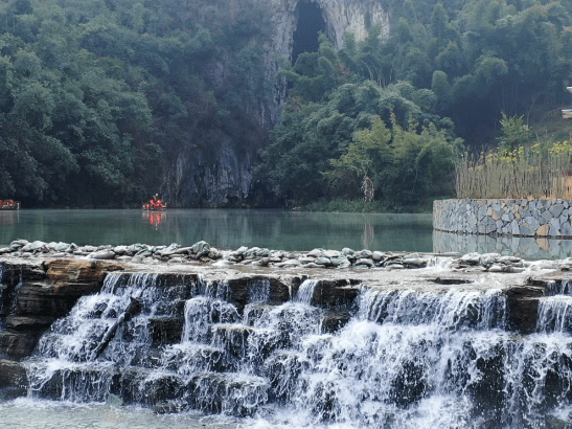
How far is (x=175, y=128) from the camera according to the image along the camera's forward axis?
47.4m

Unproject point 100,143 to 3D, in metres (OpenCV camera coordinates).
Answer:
(-9.55, -3.66, 42.00)

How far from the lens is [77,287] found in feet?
29.2

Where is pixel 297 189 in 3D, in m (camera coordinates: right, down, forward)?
(0.63, -1.32, 42.91)

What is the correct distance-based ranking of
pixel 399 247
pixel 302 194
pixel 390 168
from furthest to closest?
pixel 302 194
pixel 390 168
pixel 399 247

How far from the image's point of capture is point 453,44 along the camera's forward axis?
143 feet

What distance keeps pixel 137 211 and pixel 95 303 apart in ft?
93.3

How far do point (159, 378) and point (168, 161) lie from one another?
40.0 m

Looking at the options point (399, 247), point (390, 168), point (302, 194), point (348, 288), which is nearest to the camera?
point (348, 288)

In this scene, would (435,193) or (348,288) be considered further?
(435,193)

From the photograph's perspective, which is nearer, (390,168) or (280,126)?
(390,168)

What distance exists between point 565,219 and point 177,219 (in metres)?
15.1

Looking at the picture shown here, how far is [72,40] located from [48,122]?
885 centimetres

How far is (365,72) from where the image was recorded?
48690 millimetres

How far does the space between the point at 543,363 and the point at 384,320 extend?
160 cm

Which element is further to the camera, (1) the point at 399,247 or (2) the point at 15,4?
(2) the point at 15,4

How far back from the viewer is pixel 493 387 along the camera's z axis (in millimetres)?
6767

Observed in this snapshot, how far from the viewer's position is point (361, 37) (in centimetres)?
5378

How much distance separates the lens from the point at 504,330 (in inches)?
283

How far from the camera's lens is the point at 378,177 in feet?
118

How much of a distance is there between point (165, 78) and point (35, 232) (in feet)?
103

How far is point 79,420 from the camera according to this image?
23.3ft

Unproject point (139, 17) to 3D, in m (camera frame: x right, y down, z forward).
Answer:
(-8.92, -12.04, 49.34)
